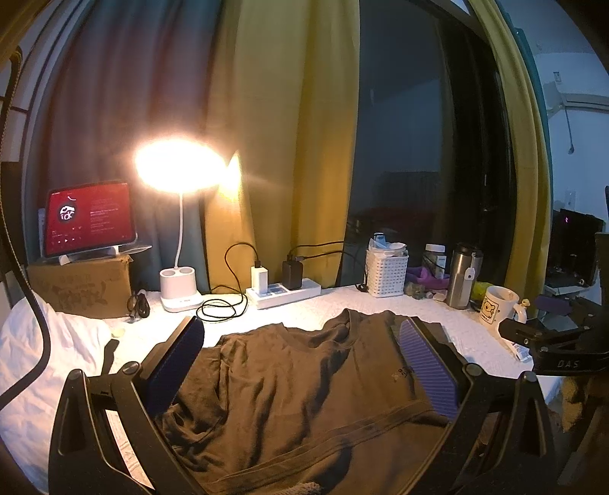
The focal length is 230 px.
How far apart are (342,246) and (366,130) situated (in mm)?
446

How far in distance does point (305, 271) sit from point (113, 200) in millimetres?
536

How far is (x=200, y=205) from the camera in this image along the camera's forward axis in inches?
19.55

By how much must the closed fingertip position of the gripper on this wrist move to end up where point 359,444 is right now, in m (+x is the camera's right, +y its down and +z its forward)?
(0.065, 0.184, 0.066)

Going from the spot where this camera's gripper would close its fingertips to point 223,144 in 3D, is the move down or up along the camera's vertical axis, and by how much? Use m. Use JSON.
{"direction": "up", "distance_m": 0.261}

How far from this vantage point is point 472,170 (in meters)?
0.87

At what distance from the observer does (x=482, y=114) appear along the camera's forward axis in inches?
29.05

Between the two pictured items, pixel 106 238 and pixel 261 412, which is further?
pixel 106 238

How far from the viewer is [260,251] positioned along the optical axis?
0.57 m

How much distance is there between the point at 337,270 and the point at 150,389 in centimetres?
61.8

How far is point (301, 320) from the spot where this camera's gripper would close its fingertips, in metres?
0.38

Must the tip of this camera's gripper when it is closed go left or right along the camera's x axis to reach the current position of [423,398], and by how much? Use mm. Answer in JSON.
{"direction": "right", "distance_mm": 172}

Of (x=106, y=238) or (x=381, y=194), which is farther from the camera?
(x=381, y=194)

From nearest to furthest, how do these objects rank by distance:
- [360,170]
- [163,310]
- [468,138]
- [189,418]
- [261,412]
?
1. [189,418]
2. [261,412]
3. [163,310]
4. [360,170]
5. [468,138]

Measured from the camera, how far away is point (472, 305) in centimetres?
51.1

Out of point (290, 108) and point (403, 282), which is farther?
point (403, 282)

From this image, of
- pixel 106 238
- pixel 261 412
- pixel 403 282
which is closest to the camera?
pixel 261 412

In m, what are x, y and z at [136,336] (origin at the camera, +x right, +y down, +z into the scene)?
(-0.316, 0.159, 0.344)

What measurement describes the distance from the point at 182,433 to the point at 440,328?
1.648 feet

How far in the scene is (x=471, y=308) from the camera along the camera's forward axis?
50.9cm

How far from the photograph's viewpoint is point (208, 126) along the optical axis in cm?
42.3

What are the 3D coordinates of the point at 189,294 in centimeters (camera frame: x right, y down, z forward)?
(-27.6, 10.0, 52.0)

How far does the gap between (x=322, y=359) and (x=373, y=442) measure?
0.16m

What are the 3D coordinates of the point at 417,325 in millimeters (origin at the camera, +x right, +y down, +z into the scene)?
(50, 32, 91)

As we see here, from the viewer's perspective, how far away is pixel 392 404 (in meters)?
0.26

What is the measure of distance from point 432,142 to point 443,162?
0.434 feet

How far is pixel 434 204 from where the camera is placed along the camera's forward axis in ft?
3.22
